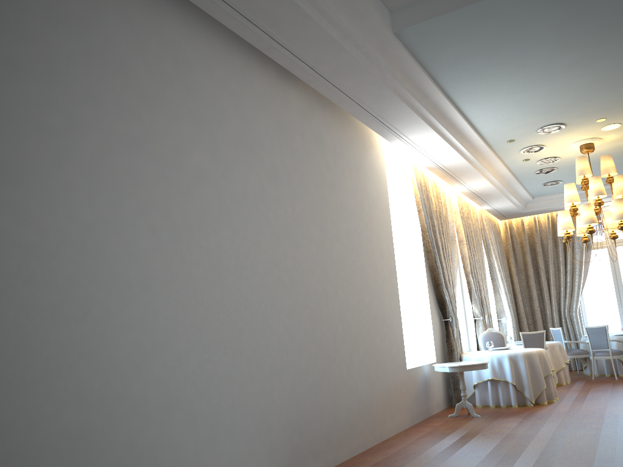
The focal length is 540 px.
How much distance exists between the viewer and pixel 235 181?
4.86 m

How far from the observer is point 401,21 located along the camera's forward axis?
550 centimetres

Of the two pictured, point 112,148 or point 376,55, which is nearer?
point 112,148

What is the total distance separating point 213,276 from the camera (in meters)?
4.39

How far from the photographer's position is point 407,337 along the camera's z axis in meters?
9.18

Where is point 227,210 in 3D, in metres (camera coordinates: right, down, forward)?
(-0.73, -0.20, 4.69)

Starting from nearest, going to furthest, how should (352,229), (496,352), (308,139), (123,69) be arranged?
(123,69)
(308,139)
(352,229)
(496,352)

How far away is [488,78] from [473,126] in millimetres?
1626

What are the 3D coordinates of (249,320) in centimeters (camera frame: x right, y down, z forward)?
(-54, 76, 471)

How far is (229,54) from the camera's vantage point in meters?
5.10

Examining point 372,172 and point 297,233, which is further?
point 372,172

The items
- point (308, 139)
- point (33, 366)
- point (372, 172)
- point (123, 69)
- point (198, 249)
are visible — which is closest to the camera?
point (33, 366)

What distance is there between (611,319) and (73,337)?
66.2ft

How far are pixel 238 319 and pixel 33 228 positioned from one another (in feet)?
6.36

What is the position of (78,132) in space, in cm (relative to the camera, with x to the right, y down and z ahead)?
(-150, -65, 347)

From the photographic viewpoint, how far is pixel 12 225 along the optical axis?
299cm

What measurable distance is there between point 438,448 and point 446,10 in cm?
464

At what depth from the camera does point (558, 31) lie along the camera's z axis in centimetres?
575

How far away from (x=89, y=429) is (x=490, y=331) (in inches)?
346

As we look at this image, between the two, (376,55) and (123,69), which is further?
(376,55)

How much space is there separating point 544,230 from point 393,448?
10.1 meters

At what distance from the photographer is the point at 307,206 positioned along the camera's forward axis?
5945 mm

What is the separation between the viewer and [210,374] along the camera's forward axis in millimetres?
4173
